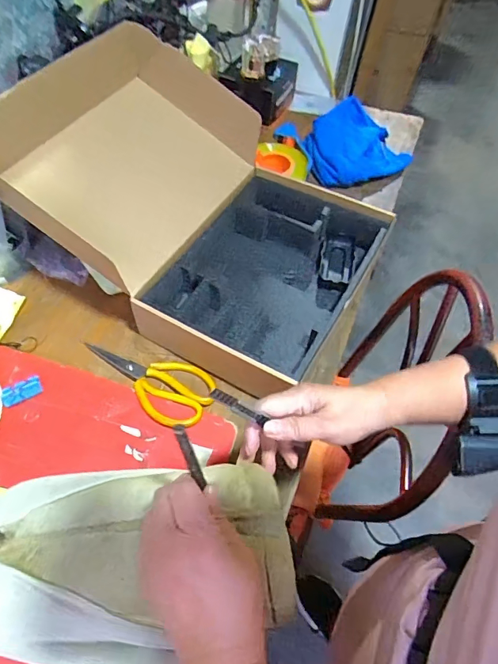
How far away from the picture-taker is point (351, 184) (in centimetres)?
86.3

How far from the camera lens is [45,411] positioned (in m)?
0.571

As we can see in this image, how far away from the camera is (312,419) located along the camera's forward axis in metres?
0.373

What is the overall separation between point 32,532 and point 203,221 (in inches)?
20.49

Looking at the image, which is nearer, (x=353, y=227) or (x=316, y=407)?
(x=316, y=407)

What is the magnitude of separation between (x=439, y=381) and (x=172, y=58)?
641 mm

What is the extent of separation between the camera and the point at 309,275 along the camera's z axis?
725 mm

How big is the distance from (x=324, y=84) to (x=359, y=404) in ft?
2.893

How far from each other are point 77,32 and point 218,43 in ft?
0.987

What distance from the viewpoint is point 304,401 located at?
1.235 feet

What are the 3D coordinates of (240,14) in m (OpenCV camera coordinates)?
(-0.022, -0.743, 1.052)

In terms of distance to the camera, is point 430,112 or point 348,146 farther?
point 430,112

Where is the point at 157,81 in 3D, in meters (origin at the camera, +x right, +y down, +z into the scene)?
(-0.155, -0.420, 0.743)

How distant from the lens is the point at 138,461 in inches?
21.51

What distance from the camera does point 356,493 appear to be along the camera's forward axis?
2.785 feet

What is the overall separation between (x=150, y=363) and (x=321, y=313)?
267mm

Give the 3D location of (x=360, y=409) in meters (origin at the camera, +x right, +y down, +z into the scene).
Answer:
(0.092, 0.065, 0.372)

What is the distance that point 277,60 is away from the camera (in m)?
0.902

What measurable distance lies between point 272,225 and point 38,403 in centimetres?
44.6

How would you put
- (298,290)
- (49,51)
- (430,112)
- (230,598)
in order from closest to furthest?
(230,598) → (298,290) → (49,51) → (430,112)

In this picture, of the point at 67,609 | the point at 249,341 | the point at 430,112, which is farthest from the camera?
the point at 430,112

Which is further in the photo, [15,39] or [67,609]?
[15,39]

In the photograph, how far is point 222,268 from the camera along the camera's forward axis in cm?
68.8
